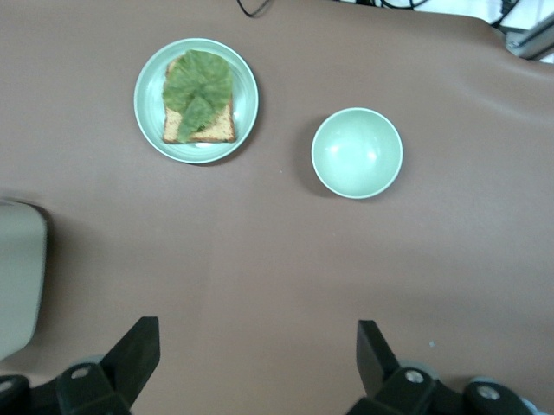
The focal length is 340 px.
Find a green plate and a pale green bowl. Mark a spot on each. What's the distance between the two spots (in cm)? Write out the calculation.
Green plate: at (149, 112), depth ~ 54.5 cm
Pale green bowl: at (357, 146), depth ~ 53.9 cm
Gap across the image ~ 34.2 cm
Depth gap = 54.5 - 53.9 = 0.6 cm
Distance = sqrt(gap across the image**2 + depth gap**2) = sqrt(34.2**2 + 0.6**2) = 34.2 cm
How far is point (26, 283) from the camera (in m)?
0.513
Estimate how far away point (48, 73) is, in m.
0.558
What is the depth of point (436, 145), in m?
0.546
